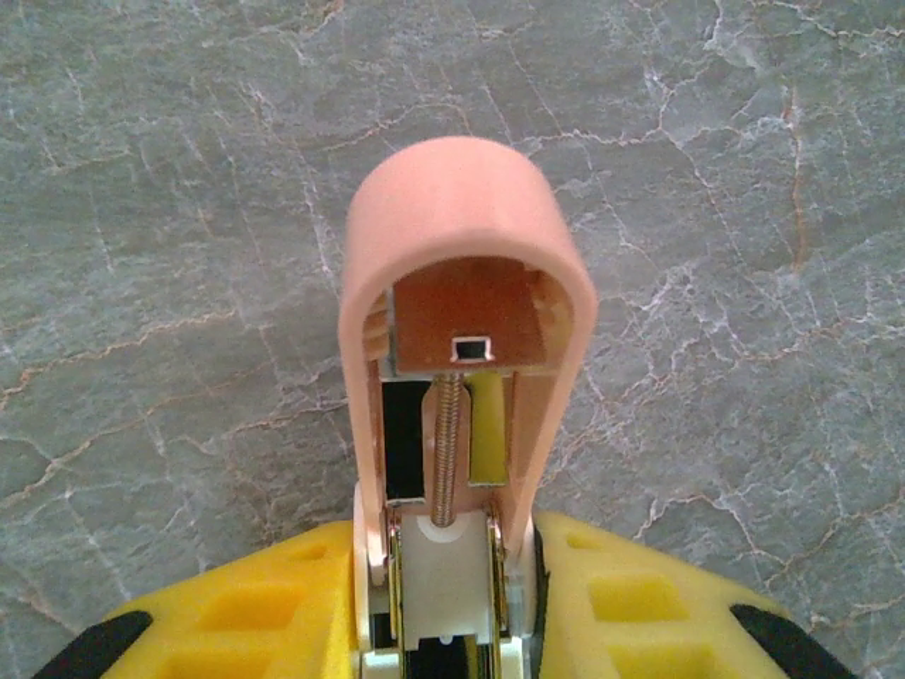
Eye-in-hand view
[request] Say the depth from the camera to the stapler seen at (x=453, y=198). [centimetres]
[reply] 5.4cm
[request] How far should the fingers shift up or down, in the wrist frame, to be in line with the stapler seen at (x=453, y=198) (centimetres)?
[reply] 6.1cm up
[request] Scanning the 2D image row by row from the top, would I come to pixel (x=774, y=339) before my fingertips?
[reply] yes
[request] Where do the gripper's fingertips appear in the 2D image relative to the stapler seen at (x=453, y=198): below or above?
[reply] below
